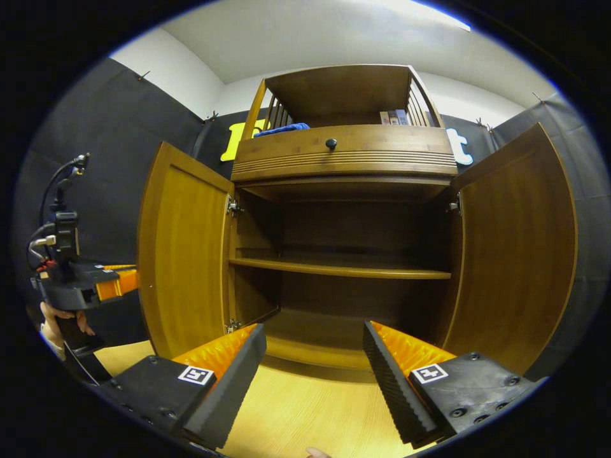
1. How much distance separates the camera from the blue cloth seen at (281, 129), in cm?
54.7
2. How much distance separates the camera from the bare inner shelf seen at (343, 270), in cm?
41.2
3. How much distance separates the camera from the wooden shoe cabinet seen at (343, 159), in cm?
43.0
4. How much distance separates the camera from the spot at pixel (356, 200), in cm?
70.0
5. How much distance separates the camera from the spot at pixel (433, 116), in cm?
39.6
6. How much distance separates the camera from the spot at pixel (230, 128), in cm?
110.8
